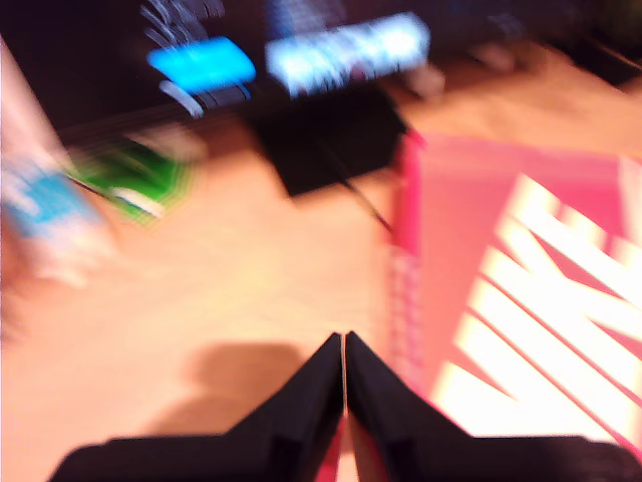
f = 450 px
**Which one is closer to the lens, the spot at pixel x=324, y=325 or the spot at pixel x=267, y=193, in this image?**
The spot at pixel x=324, y=325.

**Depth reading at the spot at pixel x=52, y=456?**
34.4 cm.

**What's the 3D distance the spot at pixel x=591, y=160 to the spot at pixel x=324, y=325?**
27.3 cm.

